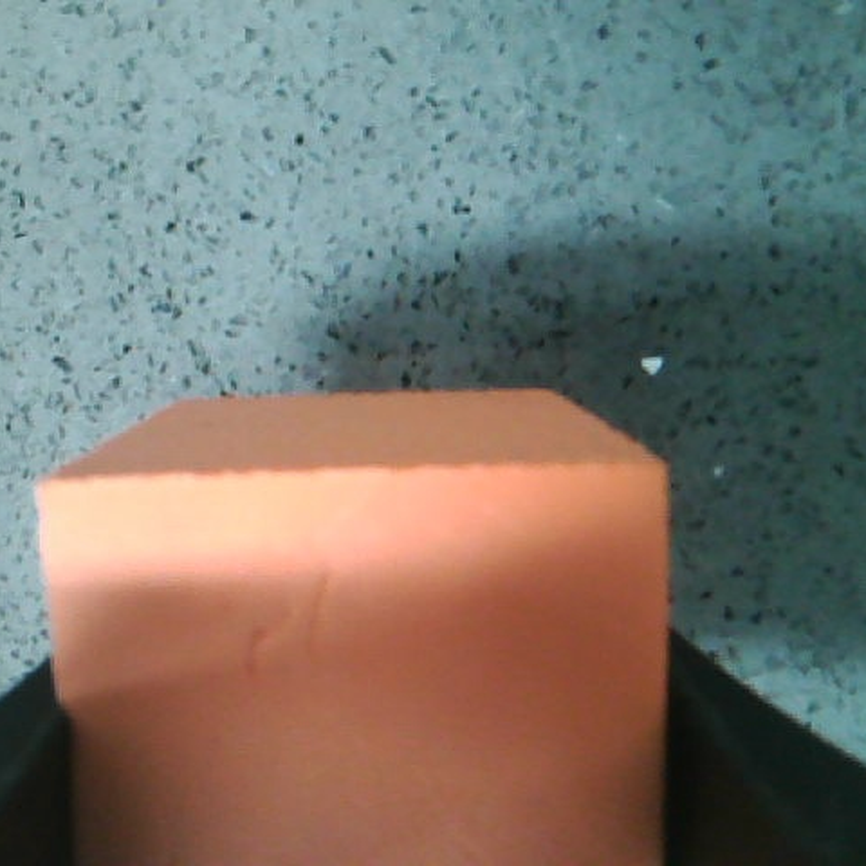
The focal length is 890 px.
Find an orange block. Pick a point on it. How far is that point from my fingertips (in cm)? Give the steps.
Where the fingertips would meet: pixel (384, 655), depth ≈ 11.7 cm
Orange block: pixel (361, 623), depth ≈ 8.5 cm
Forward = object depth - fingertip depth = 8.5 - 11.7 = -3.2 cm
Right of the fingertips ≈ -0.3 cm
Down from the fingertips ≈ -1.2 cm
Distance = sqrt(forward^2 + right^2 + down^2) = sqrt((-3.2)^2 + (-0.3)^2 + (-1.2)^2) = 3.4 cm
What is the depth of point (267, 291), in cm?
17.1
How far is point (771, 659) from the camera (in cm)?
16.2
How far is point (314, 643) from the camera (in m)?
0.09
